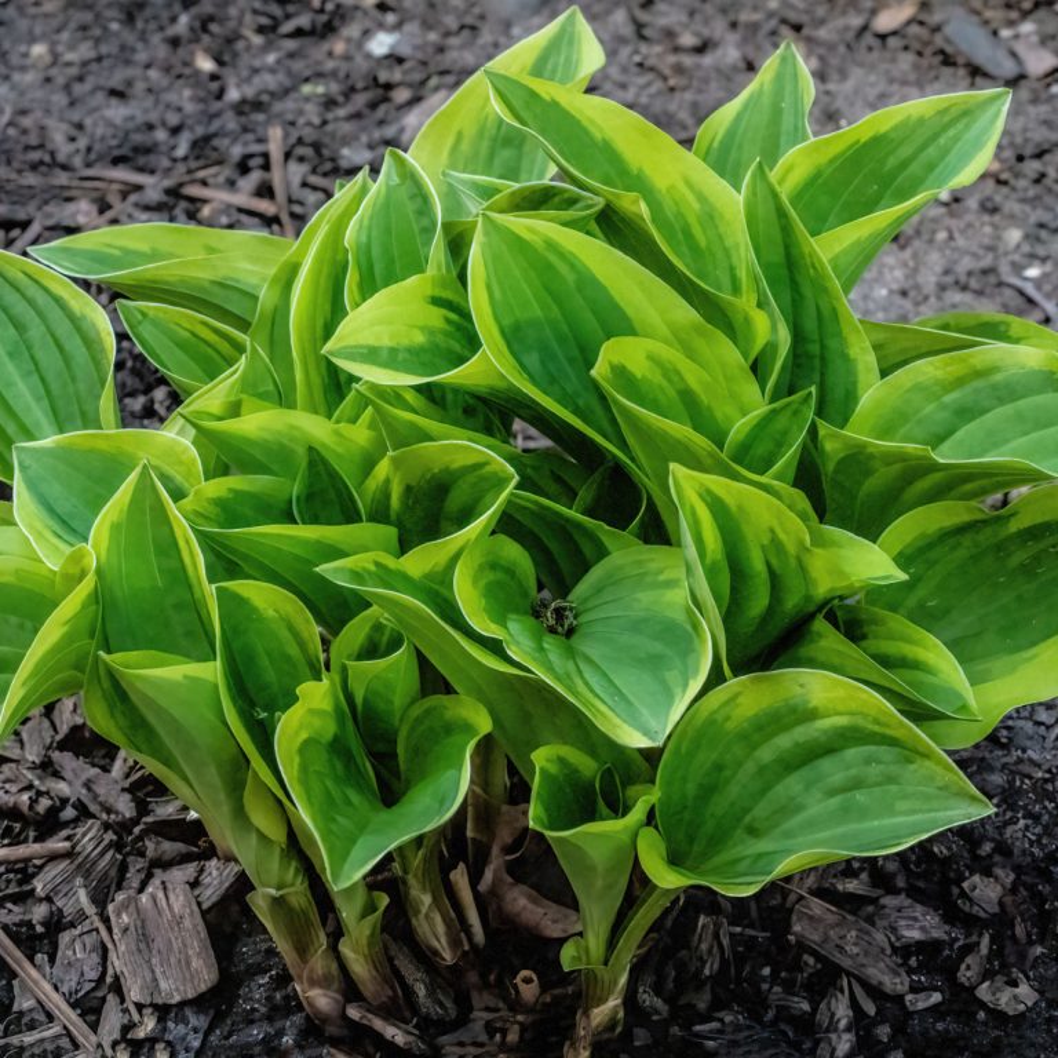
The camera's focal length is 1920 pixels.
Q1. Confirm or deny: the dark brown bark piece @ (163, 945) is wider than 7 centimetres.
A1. no

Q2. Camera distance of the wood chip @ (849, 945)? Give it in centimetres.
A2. 77.3 centimetres

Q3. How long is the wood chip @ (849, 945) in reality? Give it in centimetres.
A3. 5.6 centimetres

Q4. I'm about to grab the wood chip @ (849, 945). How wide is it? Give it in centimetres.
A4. 2.0 centimetres

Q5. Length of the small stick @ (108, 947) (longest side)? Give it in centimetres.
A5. 6.4 centimetres

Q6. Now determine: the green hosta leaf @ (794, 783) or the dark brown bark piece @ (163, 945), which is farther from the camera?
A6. the dark brown bark piece

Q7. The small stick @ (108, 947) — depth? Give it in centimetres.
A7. 78.8 centimetres

